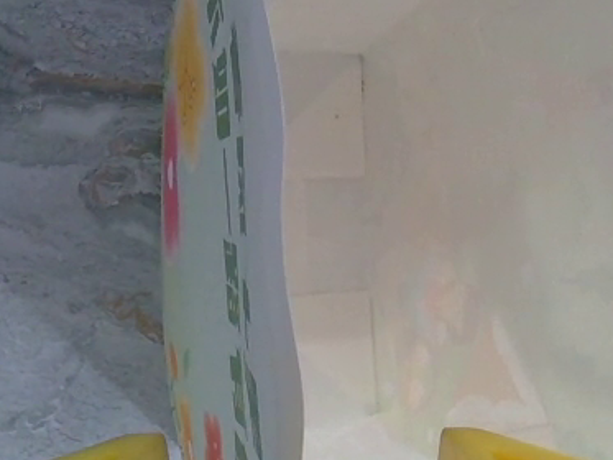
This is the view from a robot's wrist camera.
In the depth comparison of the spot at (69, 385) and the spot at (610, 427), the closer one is the spot at (610, 427).
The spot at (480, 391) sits 27.5 centimeters from the camera.
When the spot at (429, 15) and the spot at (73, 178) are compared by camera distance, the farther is the spot at (73, 178).
